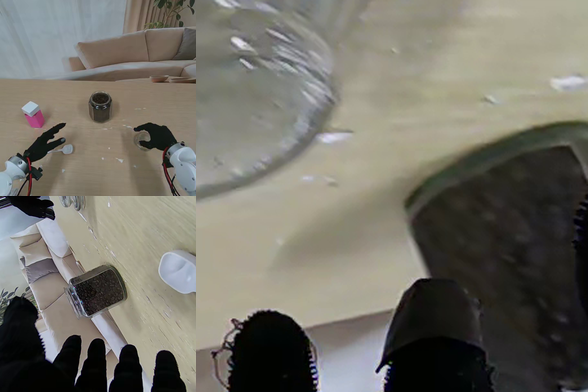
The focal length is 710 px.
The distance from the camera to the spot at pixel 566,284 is 321 millimeters.
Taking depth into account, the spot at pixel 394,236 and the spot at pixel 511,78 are 169 millimeters apart.
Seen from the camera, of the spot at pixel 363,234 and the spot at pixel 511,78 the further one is the spot at pixel 363,234.
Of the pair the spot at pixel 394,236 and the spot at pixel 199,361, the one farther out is the spot at pixel 199,361.
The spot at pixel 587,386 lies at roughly 310 millimeters from the camera.
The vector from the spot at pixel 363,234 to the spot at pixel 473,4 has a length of 200 millimeters.
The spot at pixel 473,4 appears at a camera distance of 228 millimeters.
